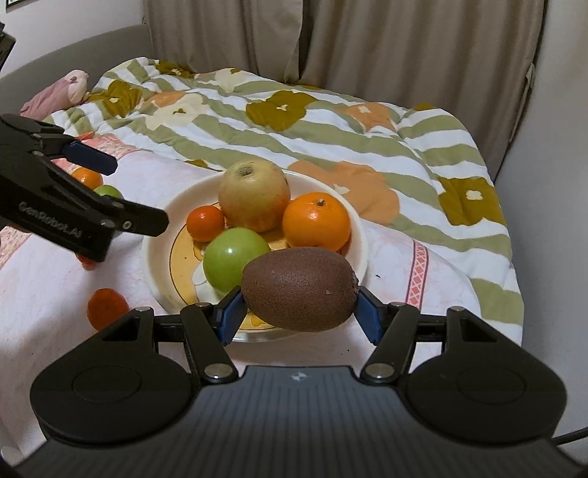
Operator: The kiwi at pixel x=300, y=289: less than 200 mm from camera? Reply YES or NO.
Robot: YES.
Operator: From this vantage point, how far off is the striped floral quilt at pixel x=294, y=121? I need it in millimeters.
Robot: Roughly 831 mm.
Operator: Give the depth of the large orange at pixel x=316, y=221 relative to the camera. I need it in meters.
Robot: Roughly 0.230 m.
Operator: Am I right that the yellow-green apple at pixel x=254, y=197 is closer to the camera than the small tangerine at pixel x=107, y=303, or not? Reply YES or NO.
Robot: NO.
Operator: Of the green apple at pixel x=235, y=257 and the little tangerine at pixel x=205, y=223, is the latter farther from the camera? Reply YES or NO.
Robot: YES.
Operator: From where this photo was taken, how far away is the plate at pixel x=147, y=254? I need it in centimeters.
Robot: Roughly 20.9 cm.
